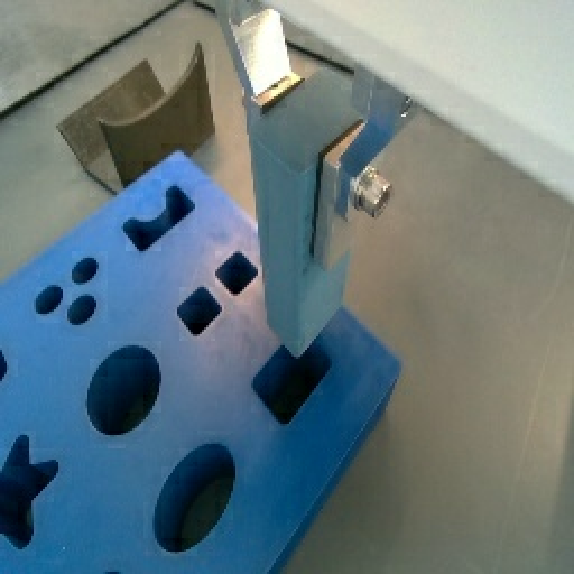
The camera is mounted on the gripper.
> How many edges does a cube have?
A cube has 12 edges.
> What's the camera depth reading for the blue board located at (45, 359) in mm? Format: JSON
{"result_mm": 216}
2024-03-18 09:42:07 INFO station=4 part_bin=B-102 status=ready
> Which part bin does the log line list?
The log line lists part bin B-102.
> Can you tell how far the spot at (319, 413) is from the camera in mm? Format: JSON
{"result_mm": 195}
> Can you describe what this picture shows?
A gripper holds a rectangular blue-grey peg above a blue block with variously shaped holes, with a curved brownish piece lying on the grey surface behind.
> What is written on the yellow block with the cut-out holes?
The block is blue, with no visible writing.
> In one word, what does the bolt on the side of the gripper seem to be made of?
Metal
